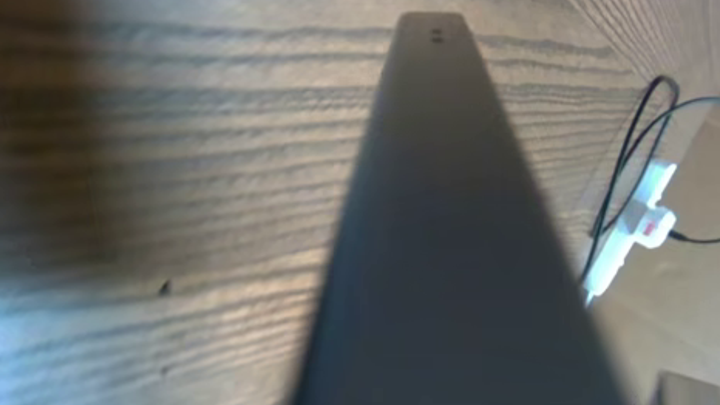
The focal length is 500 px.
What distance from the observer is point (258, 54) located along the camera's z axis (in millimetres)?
118

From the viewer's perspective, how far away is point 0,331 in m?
0.10

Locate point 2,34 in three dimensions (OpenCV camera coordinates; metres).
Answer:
(-0.056, -0.026, 0.081)

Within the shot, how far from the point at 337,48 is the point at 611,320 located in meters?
1.05

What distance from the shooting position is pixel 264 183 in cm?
13.9

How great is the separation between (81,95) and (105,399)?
8.3 centimetres

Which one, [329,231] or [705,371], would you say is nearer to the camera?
[329,231]

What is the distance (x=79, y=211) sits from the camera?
10.4cm

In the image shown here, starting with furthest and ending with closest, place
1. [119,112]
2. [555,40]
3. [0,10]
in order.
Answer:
[555,40]
[119,112]
[0,10]

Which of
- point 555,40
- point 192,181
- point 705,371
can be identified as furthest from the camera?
point 705,371

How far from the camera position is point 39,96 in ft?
0.29

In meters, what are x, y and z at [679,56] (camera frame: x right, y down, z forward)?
(0.296, -0.136, 0.454)

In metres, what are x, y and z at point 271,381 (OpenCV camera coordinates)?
(-0.034, 0.068, 0.190)

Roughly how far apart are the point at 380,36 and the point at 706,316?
1.02 metres

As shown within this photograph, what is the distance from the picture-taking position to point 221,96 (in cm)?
11.6

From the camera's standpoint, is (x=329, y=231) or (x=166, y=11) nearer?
(x=166, y=11)

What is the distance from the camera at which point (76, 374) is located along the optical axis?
0.12 meters

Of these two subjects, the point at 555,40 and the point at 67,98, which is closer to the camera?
the point at 67,98

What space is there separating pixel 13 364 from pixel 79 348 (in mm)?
14

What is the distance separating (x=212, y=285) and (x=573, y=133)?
0.27 m

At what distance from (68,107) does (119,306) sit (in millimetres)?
52

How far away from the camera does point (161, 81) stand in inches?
4.08

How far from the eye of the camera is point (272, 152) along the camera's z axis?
0.14 metres
